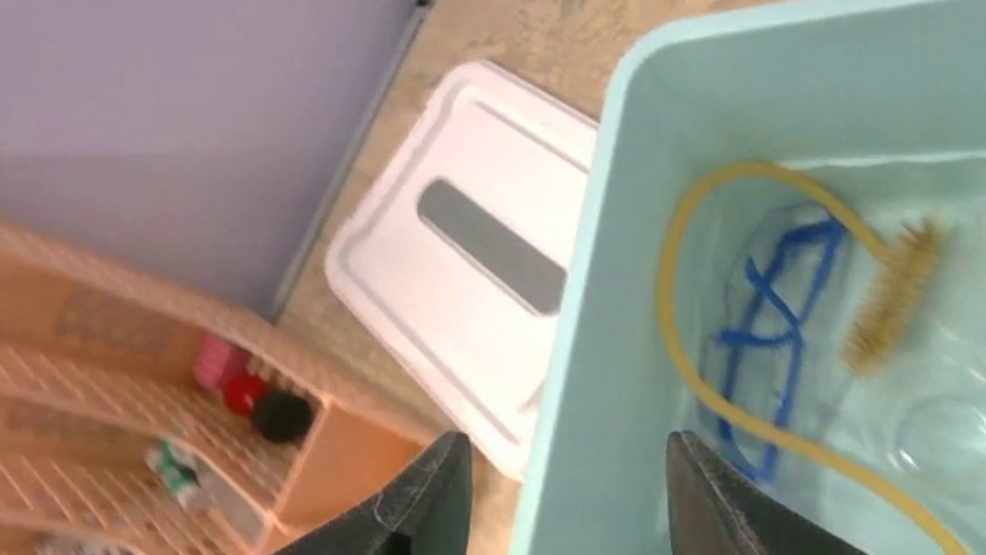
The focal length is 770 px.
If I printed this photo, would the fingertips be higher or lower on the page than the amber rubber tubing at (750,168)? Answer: lower
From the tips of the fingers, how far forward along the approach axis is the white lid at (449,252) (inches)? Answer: around 12.6 inches
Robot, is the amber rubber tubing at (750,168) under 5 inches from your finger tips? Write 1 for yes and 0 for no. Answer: 0
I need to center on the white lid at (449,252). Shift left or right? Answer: left
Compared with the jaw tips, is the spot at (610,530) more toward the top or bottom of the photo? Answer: bottom
